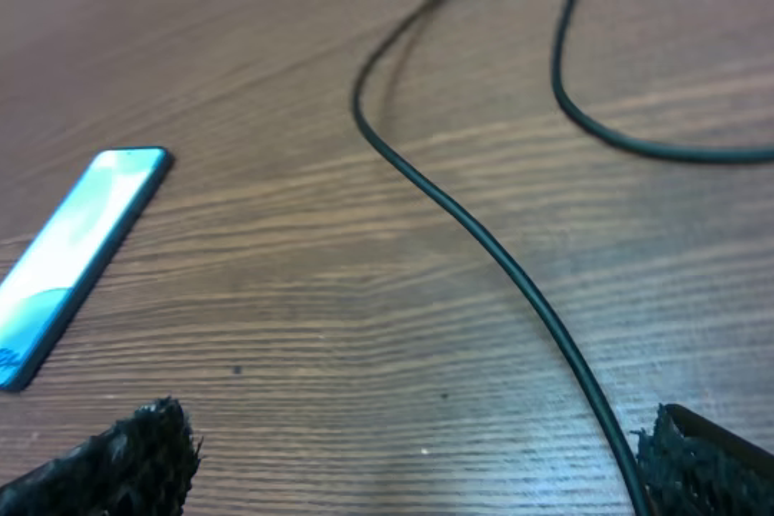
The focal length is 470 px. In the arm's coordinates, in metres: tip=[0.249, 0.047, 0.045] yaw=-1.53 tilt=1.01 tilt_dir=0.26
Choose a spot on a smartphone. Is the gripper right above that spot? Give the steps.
Smartphone: at (29, 308)
Where the gripper would land: (491, 464)
Error right in the image: about -0.265 m
Error up in the image: about 0.090 m
Image right, in the arm's axes = (cos(yaw), sin(yaw)) = (cos(-1.53), sin(-1.53)) = (0.041, -0.999)
Image up, in the arm's axes = (-sin(yaw), cos(yaw)) = (0.999, 0.041)
Move = error right * image right + error up * image up = -0.265 * (0.041, -0.999) + 0.090 * (0.999, 0.041) = (0.079, 0.268) m
New position = tip + move = (0.249, 0.047) + (0.079, 0.268) = (0.328, 0.315) m
Distance to move = sqrt(0.079^2 + 0.268^2) = 0.279 m
Lined up (within 0.02 m)? 0.279 >= 0.02, so no
